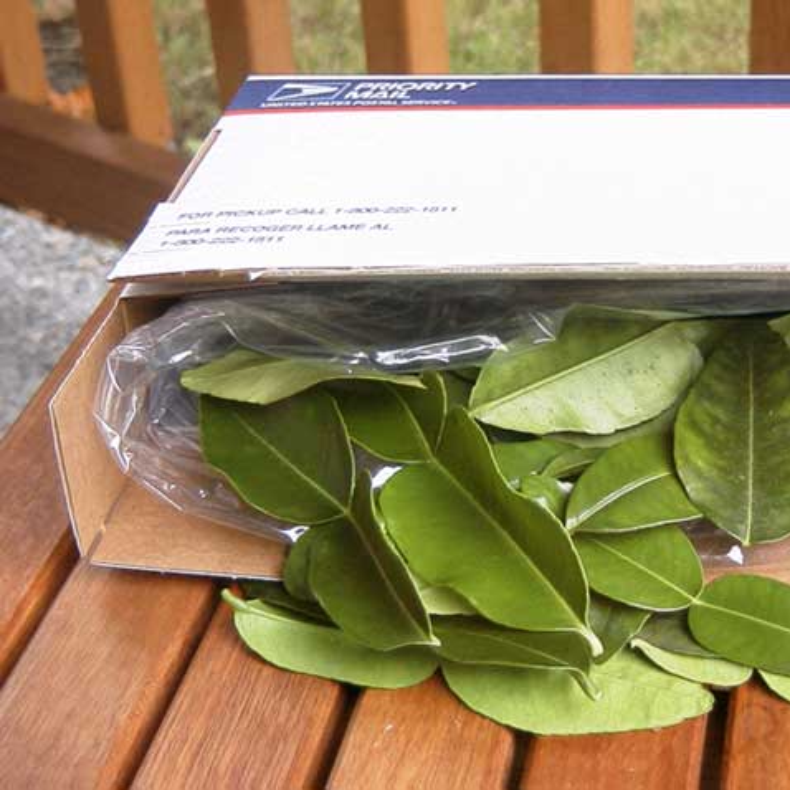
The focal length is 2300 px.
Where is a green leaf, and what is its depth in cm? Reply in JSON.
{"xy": [571, 703], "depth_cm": 75.3}
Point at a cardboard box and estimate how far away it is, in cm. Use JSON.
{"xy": [612, 227], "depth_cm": 78.3}
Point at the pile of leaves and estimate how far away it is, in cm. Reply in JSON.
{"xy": [605, 504], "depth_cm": 78.6}
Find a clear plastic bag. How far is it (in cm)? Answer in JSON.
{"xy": [533, 313], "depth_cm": 82.1}
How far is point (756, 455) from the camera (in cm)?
79.7
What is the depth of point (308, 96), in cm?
92.9
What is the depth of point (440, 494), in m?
0.78
